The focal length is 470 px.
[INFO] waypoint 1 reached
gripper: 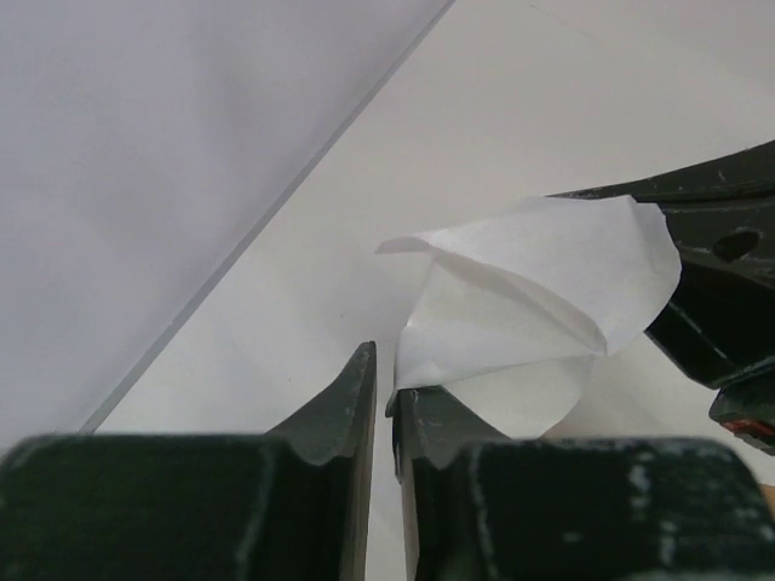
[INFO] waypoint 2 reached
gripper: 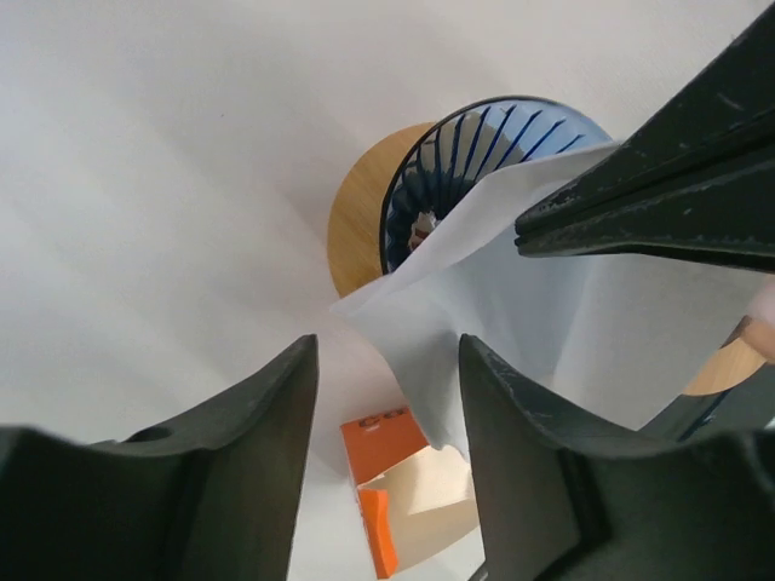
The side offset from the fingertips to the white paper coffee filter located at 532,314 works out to 1.9 in to the right.
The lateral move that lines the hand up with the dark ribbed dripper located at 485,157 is 1.5 in to the right.
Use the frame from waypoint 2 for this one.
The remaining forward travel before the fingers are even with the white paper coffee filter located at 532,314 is 0.4 in.
